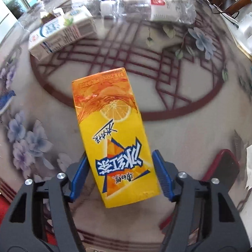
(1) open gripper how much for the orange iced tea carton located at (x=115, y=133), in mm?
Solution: The orange iced tea carton located at (x=115, y=133): about 56 millimeters.
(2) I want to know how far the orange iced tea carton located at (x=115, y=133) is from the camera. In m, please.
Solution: I'd say 0.102 meters.
